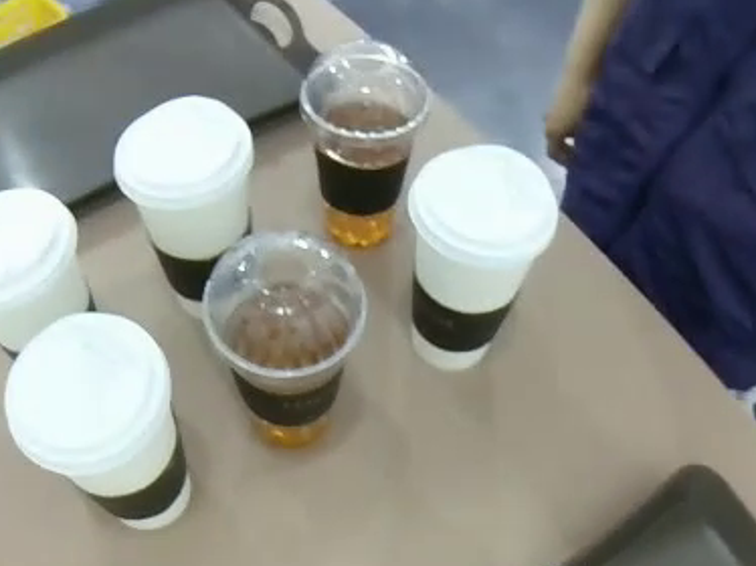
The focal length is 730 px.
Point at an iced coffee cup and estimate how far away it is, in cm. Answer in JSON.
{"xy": [364, 100], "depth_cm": 46.5}
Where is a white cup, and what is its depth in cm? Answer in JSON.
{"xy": [85, 397], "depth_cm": 35.5}
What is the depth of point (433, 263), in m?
0.44
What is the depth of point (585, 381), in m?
0.55
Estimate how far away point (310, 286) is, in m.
0.38
